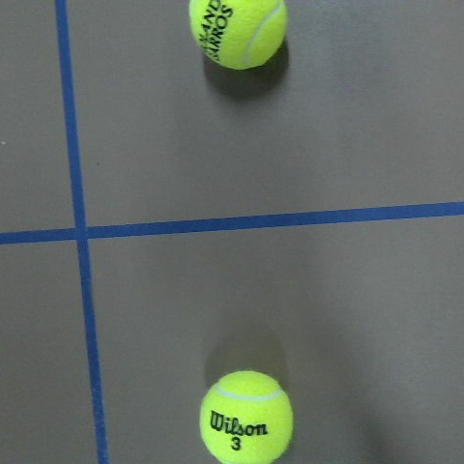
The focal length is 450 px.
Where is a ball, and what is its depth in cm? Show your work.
Location: (239, 33)
Endpoints: (193, 34), (284, 34)
Apparent size = 284 - 193 = 91 px
True size ≈ 6.3 cm
Depth = focal length * true size / apparent size = 450 * 6.3 / 91 = 31.2 cm
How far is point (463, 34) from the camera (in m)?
0.34
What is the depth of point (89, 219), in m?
0.38
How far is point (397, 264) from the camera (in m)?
0.35
